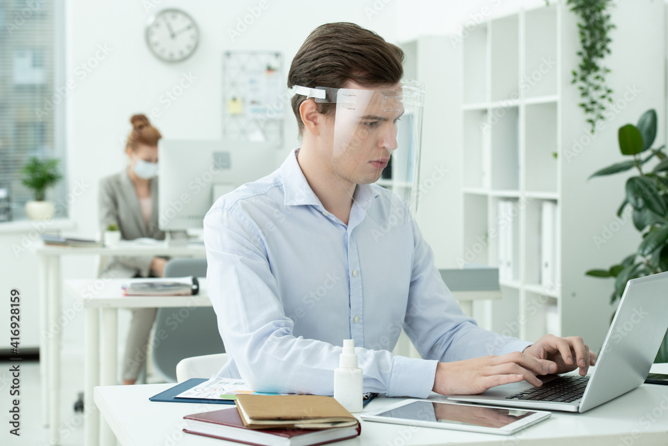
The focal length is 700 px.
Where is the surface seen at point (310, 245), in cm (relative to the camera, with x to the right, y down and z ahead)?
(-5, 4, 133)

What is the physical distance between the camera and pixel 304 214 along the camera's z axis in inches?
53.6

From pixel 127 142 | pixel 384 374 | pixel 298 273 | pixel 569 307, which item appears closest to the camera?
pixel 384 374

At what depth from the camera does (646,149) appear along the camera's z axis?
2498 millimetres

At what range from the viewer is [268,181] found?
1390mm

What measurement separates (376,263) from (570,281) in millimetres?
1771

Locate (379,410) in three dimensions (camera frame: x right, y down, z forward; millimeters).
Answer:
(65, 270, 1006)

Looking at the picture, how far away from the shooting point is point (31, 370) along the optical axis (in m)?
4.07

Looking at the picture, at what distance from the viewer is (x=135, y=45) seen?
14.1 ft

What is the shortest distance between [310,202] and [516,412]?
0.57m

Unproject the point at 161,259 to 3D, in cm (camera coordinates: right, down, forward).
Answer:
(-84, 18, 342)

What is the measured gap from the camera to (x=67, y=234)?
4316 mm

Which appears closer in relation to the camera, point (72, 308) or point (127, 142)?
point (127, 142)

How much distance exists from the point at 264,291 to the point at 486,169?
2.54 metres

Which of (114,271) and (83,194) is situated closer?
(114,271)

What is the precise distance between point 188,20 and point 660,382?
150 inches

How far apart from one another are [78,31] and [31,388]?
2.10 metres

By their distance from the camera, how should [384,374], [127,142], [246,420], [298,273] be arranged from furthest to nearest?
[127,142] > [298,273] > [384,374] > [246,420]

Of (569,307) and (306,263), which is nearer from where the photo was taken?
(306,263)

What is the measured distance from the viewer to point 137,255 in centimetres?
333

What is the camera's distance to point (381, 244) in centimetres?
141

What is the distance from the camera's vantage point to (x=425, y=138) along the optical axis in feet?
4.80

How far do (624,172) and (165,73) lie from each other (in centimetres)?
276
